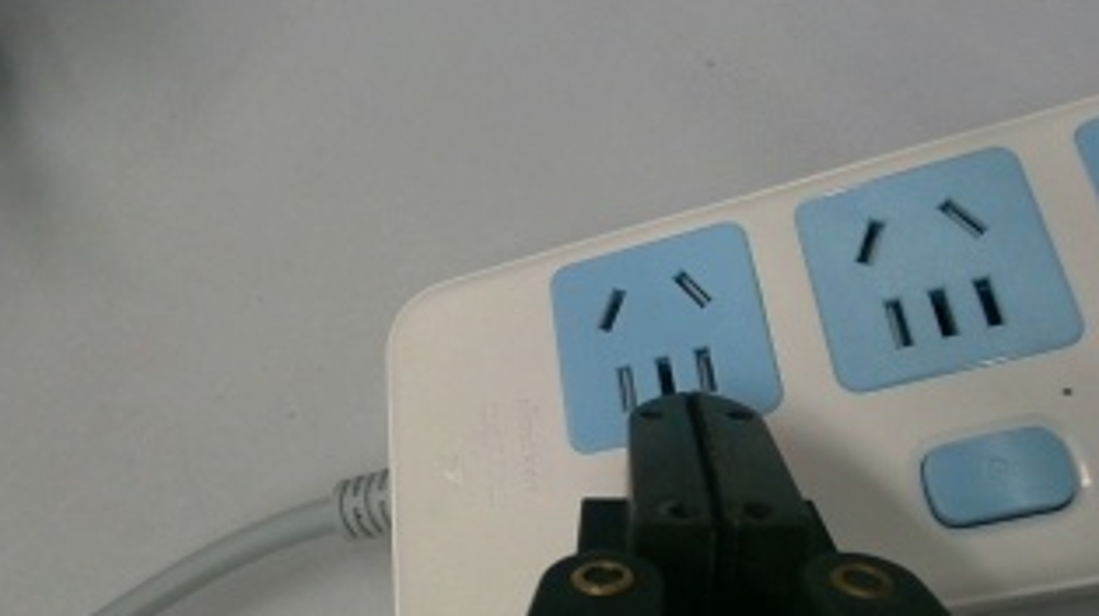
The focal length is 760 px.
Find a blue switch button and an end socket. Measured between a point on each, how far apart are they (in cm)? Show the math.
Blue switch button: pixel (1002, 470), depth ≈ 10.1 cm
End socket: pixel (666, 341), depth ≈ 12.2 cm
Gap across the image ≈ 4.7 cm
Depth gap = 12.2 − 10.1 = 2.1 cm
Straight-line distance = √(gap across the image² + depth gap²) = √(4.7² + 2.1²) = 5.1 cm
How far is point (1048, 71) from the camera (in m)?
0.148
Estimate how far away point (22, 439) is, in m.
0.200
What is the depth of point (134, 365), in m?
0.197
